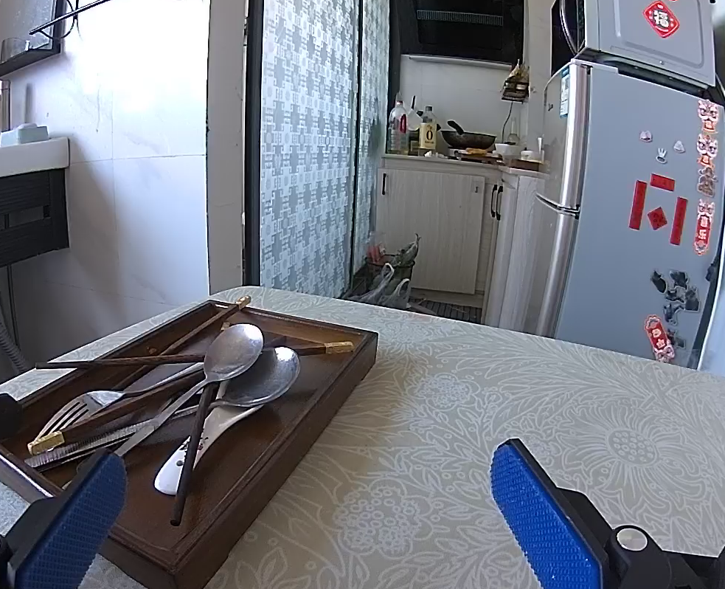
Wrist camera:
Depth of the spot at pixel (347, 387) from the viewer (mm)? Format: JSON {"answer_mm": 341}
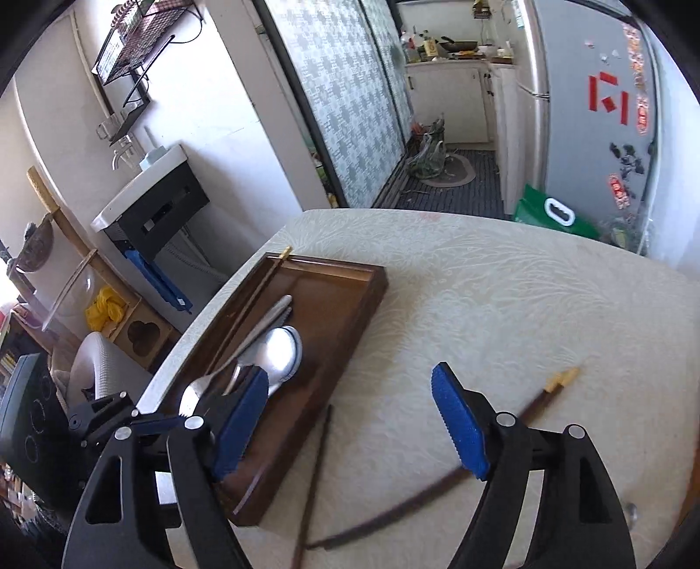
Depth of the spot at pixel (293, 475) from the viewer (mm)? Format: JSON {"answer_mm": 187}
